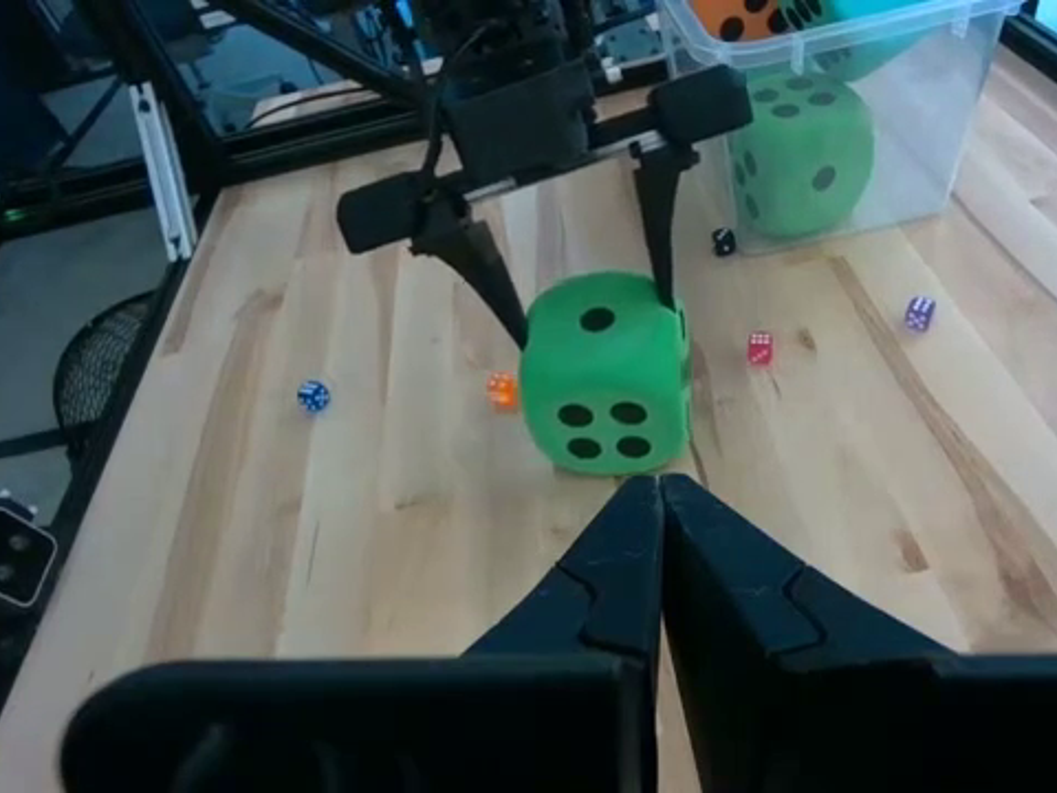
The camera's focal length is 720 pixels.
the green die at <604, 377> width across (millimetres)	78
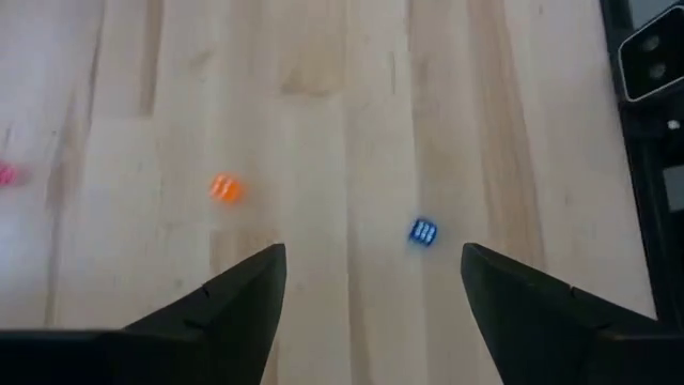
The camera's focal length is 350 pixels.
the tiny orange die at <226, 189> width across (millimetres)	23
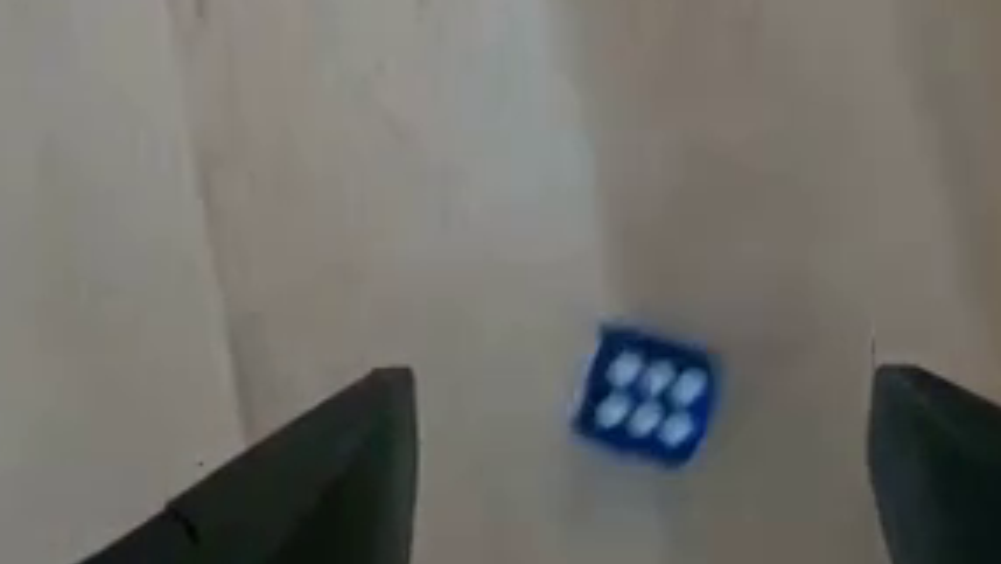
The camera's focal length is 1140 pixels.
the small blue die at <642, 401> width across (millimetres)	15
